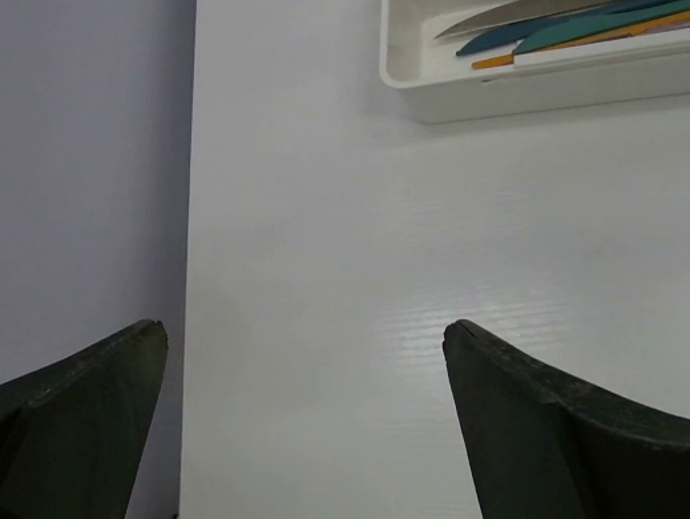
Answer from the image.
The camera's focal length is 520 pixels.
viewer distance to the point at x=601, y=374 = 11.6 inches
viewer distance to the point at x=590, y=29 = 13.1 inches
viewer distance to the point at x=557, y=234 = 12.6 inches
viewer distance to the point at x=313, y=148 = 15.5 inches
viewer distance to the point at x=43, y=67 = 12.9 inches
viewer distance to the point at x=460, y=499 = 11.9 inches
